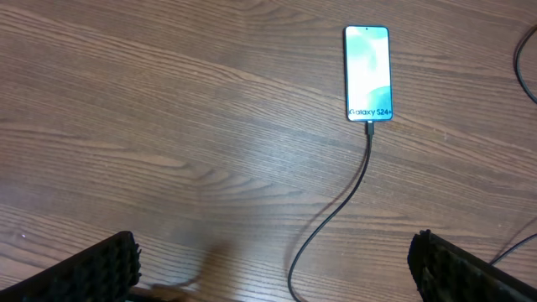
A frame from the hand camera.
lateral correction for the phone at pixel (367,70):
Right: 0.159 m.
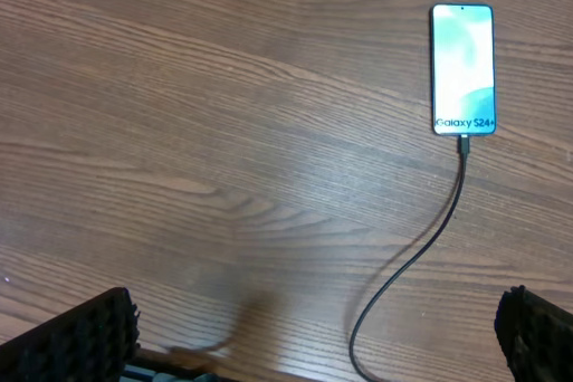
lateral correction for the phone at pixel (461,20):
Right: 0.180 m.
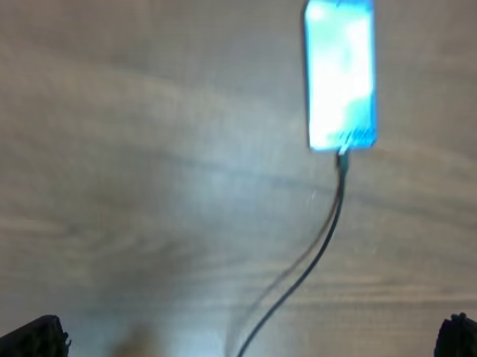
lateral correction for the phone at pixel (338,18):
Right: 0.099 m.
